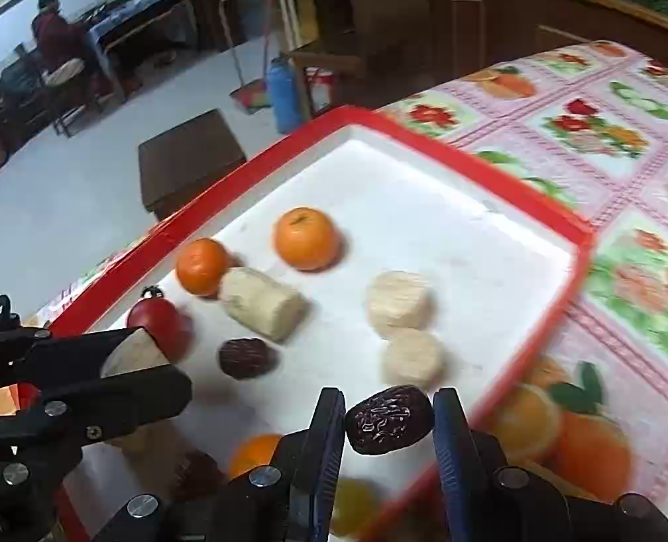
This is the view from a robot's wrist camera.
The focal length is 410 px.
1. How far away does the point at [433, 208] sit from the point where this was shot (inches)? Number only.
9.8
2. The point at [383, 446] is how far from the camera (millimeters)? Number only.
111
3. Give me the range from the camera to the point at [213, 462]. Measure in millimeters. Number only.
158
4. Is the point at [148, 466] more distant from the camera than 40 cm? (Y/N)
N
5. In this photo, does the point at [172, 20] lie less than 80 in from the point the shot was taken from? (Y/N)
N
